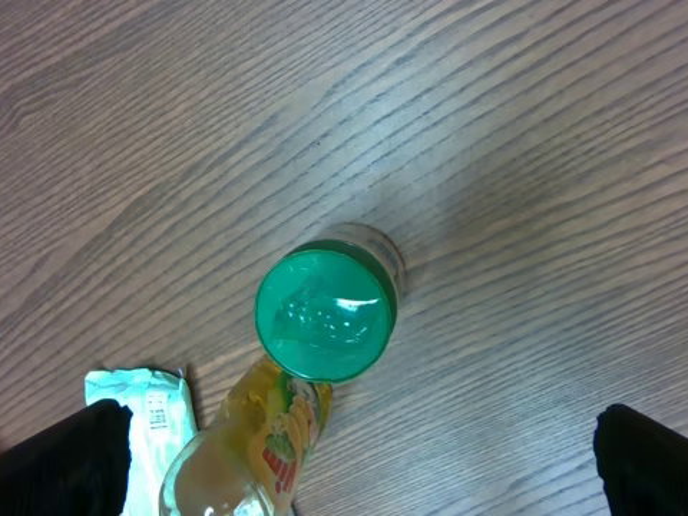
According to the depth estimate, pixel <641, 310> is 10.5 inches from the camera.
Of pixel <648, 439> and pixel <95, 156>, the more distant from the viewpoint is pixel <95, 156>.
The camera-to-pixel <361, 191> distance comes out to 11.1 inches.
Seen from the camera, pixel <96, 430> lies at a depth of 3.4 inches.
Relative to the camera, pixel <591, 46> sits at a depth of 9.6 inches.
